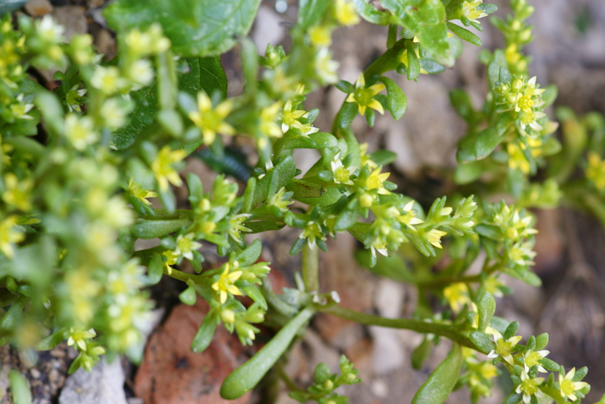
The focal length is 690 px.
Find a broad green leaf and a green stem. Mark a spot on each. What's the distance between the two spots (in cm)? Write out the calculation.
Broad green leaf: pixel (186, 83), depth ≈ 10.9 cm
Green stem: pixel (399, 323), depth ≈ 11.7 cm
Offset across the image ≈ 5.2 cm
Depth offset = 11.7 - 10.9 = 0.8 cm
Total distance = √(offset across the image² + depth offset²) = √(5.2² + 0.8²) = 5.3 cm
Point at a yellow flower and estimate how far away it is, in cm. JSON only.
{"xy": [212, 118], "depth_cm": 8.3}
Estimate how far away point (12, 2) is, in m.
0.104
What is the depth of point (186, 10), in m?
0.090
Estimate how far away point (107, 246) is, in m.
0.075
